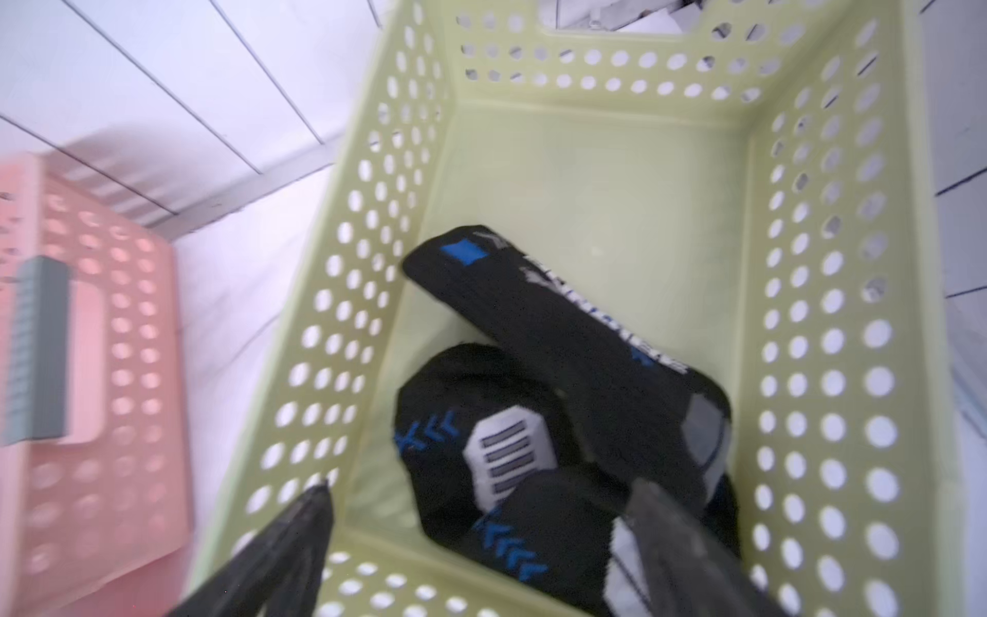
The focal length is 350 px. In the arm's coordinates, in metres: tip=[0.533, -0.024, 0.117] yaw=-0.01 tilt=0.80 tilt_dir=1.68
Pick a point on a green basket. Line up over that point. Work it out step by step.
Green basket: pixel (822, 298)
Going straight down, the gripper lands at: (500, 475)
Gap right in the image ≈ 0.131 m
Gap up in the image ≈ 0.065 m
Image right, in the arm's axes = (cos(yaw), sin(yaw)) = (cos(-0.01), sin(-0.01)) = (1.000, -0.010)
Image up, in the arm's axes = (-sin(yaw), cos(yaw)) = (0.010, 1.000)
Move = gap right × image right + gap up × image up = 0.131 × (1.000, -0.010) + 0.065 × (0.010, 1.000) = (0.132, 0.064) m
Goal = tip + move = (0.533, -0.024) + (0.132, 0.064) = (0.665, 0.040) m
Distance to move = √(0.132² + 0.064²) = 0.147 m
Already lined up (within 0.02 m)? 0.147 ≥ 0.02, so no
